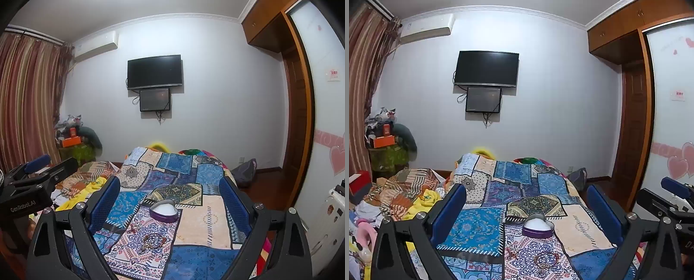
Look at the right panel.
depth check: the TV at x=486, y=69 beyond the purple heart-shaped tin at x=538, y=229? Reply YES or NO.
YES
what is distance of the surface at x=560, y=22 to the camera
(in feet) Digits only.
5.2
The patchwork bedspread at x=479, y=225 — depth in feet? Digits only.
1.3
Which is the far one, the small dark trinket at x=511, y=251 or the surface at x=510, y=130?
surface at x=510, y=130
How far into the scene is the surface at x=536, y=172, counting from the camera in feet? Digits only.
3.3
